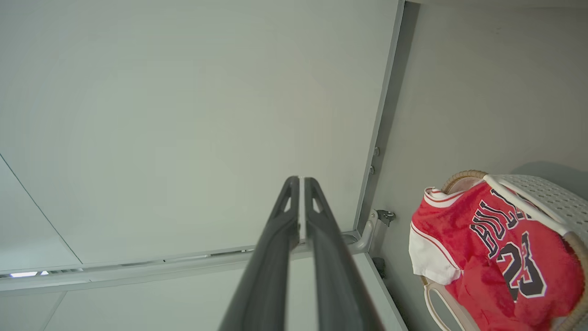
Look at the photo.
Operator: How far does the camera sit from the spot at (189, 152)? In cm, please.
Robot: I'd say 72.8 centimeters.
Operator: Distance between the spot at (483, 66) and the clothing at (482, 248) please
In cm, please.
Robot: I'd say 37.0 centimeters.
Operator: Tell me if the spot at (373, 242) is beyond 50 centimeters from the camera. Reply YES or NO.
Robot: YES
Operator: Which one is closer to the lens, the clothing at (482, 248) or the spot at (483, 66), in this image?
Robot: The nearer one is the clothing at (482, 248).
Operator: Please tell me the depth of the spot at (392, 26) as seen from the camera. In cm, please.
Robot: It's about 62.2 centimeters away.
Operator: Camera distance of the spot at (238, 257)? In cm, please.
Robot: 89.2 centimeters.
